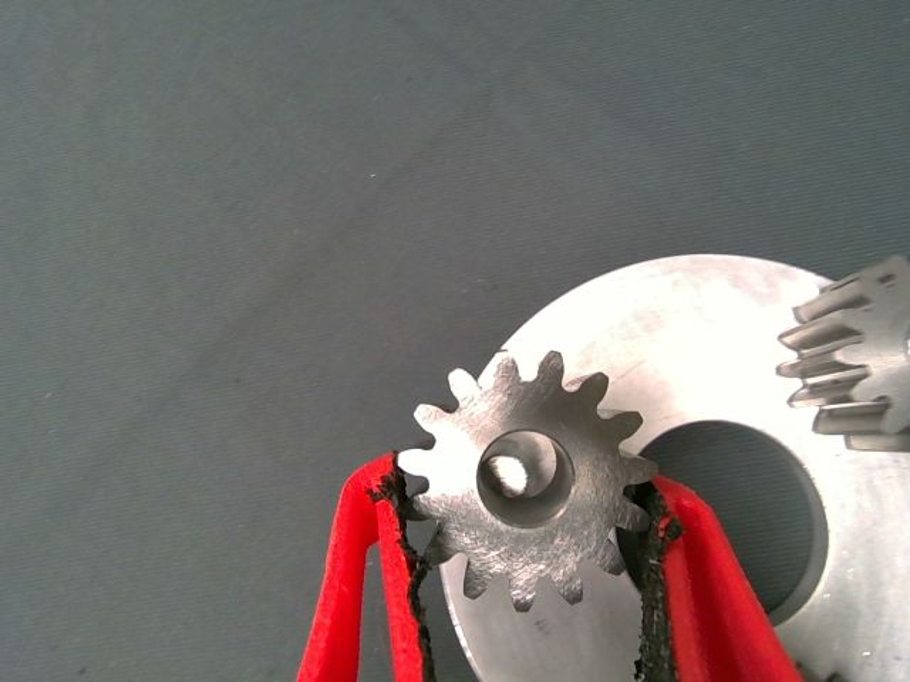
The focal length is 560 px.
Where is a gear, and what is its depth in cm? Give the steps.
Position in the image: (526, 469)
Edges: (494, 359), (569, 601)
Apparent size = sqrt((569 - 494)^2 + (601 - 359)^2) = 253 px
True size: about 3.8 cm
Depth = focal length * true size / apparent size = 560 * 3.8 / 253 = 8.4 cm
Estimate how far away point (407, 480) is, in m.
0.092
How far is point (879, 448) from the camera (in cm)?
12.0
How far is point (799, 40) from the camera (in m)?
0.159
